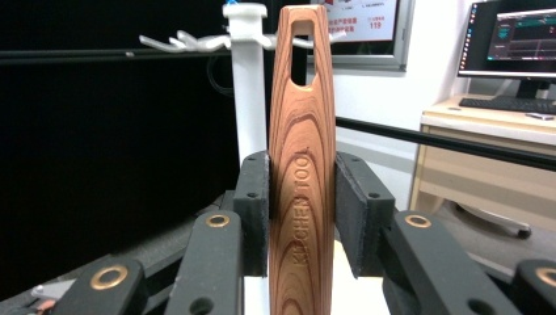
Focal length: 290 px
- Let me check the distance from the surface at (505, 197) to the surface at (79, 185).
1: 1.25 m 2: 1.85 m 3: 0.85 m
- 2
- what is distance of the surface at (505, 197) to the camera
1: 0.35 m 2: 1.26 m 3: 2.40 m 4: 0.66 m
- 2
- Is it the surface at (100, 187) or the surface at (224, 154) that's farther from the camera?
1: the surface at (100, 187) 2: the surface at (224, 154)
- 2
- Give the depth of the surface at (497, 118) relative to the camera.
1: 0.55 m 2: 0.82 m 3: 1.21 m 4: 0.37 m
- 3
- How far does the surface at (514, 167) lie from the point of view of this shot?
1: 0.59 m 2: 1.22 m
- 2
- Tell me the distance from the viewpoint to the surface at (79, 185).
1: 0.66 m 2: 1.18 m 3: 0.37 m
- 2
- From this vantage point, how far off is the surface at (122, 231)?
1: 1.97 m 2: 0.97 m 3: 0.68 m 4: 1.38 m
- 4
